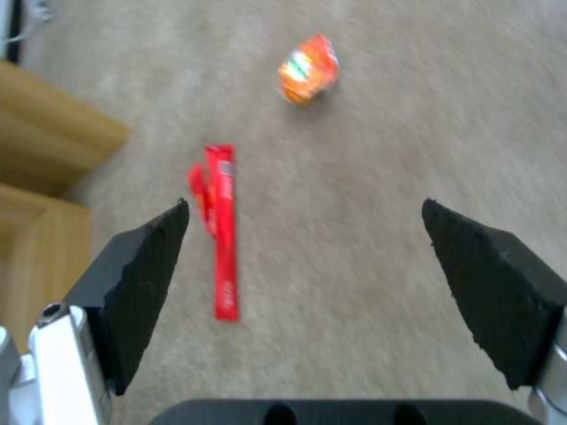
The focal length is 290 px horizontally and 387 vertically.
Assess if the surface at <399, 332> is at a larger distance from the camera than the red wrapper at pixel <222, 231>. No.
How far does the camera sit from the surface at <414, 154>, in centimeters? Approximately 38.6 centimeters.
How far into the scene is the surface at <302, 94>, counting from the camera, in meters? Approximately 0.445 meters.
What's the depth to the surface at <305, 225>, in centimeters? Approximately 44.7 centimeters.
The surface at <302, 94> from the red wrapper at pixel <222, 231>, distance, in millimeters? Approximately 212 millimeters.
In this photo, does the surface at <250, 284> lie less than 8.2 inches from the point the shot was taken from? No.
